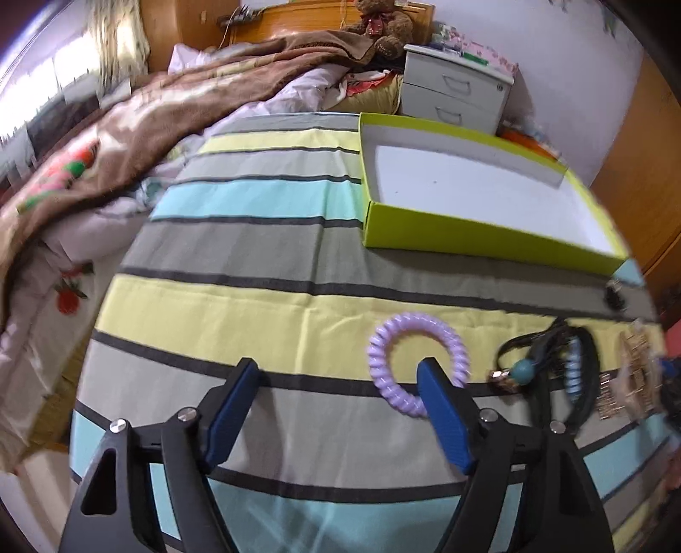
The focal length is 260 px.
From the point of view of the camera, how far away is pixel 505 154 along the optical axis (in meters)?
0.219

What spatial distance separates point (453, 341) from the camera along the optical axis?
0.124 metres

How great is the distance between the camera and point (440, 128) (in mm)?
210

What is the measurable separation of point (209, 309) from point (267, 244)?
5.4 cm

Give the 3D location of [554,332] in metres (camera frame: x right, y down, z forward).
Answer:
(0.115, 0.021, 0.102)

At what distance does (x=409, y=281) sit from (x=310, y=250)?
61 millimetres

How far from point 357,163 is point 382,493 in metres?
0.234

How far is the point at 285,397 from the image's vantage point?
0.367 ft

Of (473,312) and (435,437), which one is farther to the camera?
(473,312)

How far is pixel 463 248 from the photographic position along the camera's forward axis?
5.96 inches

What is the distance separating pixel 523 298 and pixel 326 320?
13.2 centimetres

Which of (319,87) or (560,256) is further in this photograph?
(319,87)

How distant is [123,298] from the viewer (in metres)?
0.134

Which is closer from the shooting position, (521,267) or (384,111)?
(521,267)

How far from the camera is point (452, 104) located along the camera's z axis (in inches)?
27.22

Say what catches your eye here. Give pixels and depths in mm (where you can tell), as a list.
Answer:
- brown blanket (149, 141): 344 mm
- green box (468, 243): 146 mm
- purple spiral tie (379, 352)

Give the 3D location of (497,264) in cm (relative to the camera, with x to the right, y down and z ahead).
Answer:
(11.2, -2.0, 15.7)

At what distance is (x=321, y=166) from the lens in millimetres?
205
